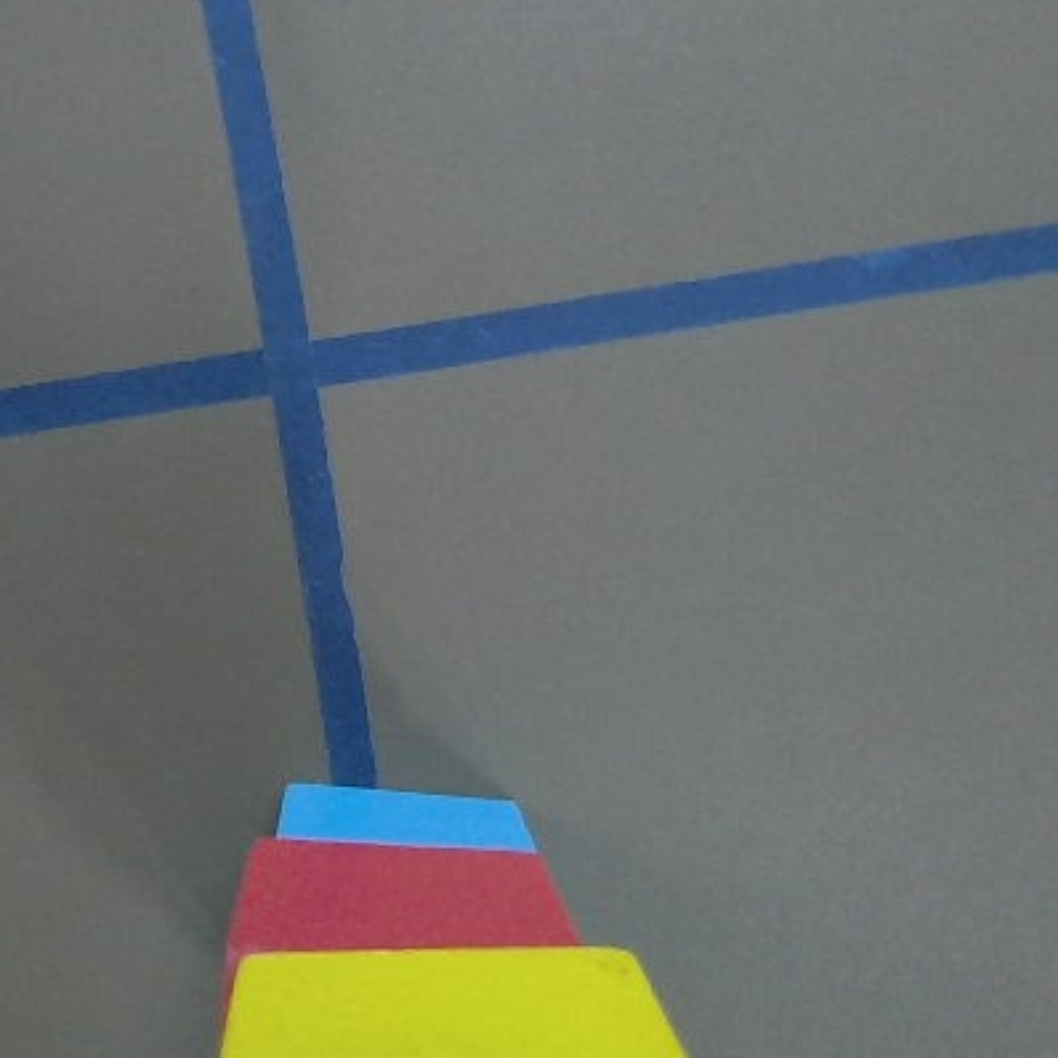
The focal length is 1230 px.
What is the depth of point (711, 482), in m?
0.262
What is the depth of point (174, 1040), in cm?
26.8
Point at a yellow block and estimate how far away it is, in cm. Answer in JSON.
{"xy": [501, 1030], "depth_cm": 14.3}
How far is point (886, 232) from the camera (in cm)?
25.9
